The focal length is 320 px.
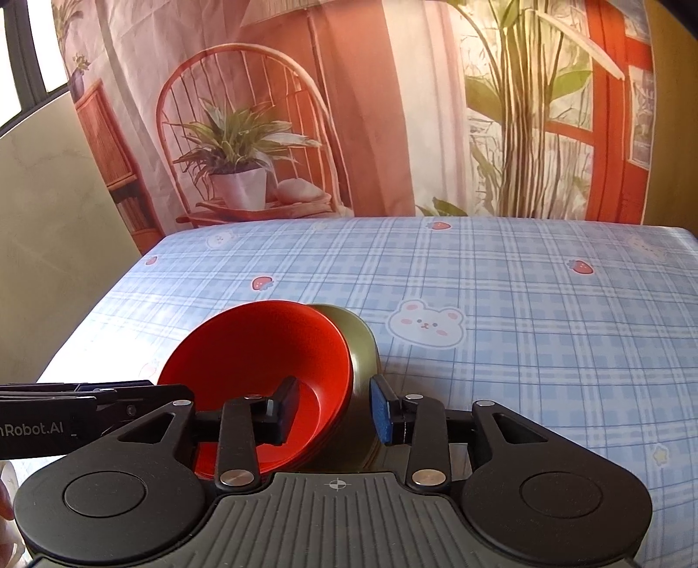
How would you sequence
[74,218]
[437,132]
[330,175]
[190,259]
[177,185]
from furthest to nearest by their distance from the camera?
[74,218] → [177,185] → [330,175] → [190,259] → [437,132]

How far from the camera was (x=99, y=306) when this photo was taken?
43.0 centimetres

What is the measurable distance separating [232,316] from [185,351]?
38mm

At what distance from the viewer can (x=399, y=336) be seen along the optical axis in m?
0.264

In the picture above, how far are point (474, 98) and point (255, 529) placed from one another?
48.6 cm

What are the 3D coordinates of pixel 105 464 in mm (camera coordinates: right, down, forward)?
(-49, 34, 51)

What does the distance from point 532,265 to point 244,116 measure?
0.501 m

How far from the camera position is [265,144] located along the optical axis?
0.514m

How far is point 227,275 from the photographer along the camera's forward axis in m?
0.399

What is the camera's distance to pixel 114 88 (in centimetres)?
50.3

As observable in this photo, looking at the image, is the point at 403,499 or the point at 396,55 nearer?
the point at 403,499

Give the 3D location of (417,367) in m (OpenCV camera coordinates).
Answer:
(0.064, 0.047, 0.238)

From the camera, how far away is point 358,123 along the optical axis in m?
0.440

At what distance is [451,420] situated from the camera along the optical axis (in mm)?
83

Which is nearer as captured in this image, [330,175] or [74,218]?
[330,175]

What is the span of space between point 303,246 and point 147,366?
237mm

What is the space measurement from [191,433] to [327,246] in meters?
0.339

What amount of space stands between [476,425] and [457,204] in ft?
1.538

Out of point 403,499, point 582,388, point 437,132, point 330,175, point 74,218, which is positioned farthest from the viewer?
point 74,218

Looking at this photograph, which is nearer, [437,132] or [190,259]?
[437,132]

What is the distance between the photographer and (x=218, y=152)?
55.5 centimetres

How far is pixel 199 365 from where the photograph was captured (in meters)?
0.193

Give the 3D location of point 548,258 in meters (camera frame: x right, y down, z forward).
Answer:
(0.232, -0.050, 0.293)
